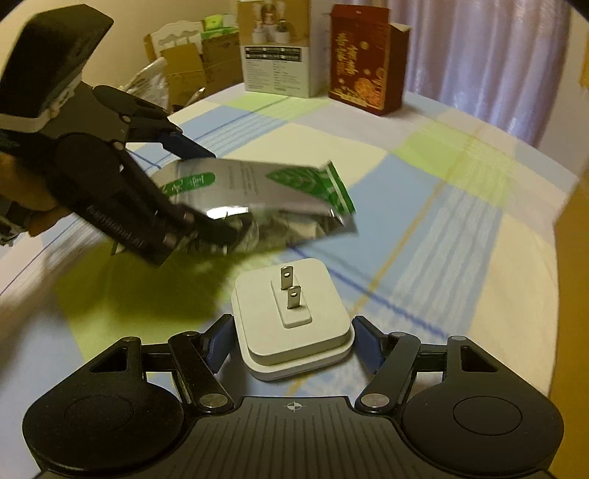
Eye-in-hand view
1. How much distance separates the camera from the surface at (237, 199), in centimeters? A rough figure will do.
18
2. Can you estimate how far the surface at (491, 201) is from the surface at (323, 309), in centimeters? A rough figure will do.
24
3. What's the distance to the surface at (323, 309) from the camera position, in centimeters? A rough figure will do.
13
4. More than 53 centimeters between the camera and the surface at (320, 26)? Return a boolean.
False
